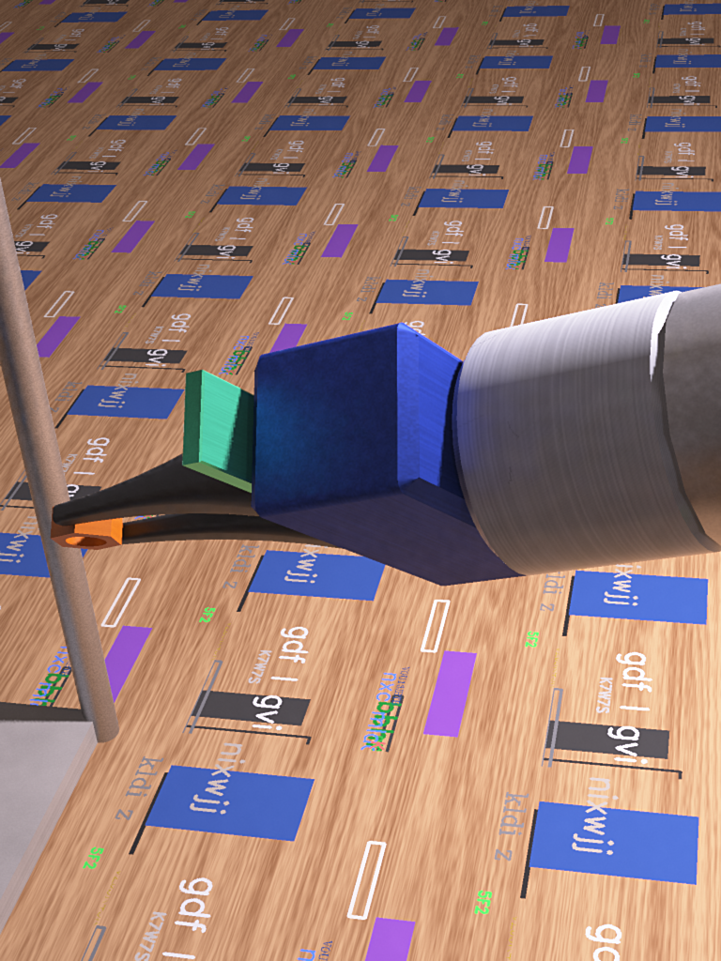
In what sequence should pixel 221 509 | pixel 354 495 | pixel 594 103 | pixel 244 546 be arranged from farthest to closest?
pixel 594 103 > pixel 244 546 > pixel 221 509 > pixel 354 495

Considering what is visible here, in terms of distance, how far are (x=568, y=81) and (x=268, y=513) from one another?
1377mm

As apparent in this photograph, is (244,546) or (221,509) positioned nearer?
(221,509)

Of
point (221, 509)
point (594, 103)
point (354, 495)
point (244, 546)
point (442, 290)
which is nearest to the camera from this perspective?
point (354, 495)

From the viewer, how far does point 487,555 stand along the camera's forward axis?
1.362ft

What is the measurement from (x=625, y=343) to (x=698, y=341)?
18 millimetres

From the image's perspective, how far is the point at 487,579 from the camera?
445 mm

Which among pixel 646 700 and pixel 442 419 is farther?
pixel 646 700

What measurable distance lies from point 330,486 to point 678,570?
22.95 inches

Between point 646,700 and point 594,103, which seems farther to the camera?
point 594,103

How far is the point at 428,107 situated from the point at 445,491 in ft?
4.312

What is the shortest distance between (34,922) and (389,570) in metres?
0.314

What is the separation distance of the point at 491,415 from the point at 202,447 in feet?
0.231

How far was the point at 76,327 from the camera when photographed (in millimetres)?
1244

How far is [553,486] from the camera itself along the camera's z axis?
1.181 feet

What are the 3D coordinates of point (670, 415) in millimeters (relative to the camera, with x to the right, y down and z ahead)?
(70, -15, 343)

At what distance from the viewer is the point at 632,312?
0.363 meters

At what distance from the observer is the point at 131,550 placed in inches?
38.24

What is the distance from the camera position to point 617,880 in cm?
71.5

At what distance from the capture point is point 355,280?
127.9 cm

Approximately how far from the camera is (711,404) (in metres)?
0.339

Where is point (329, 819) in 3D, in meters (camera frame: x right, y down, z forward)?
(-0.016, 0.170, 0.761)

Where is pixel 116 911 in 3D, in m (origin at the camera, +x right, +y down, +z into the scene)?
(-0.116, 0.205, 0.722)
